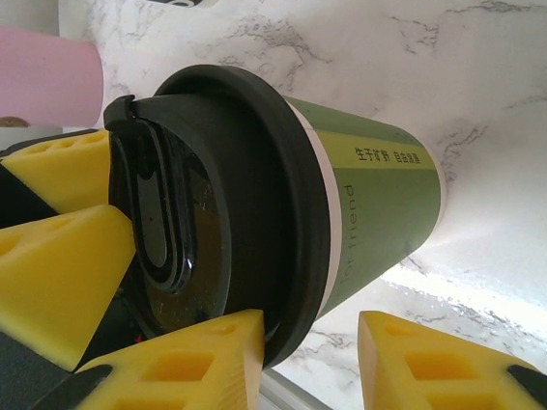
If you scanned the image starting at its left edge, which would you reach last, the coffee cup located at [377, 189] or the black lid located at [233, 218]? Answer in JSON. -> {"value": "the coffee cup"}
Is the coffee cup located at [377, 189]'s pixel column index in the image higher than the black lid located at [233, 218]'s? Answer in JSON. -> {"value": "yes"}
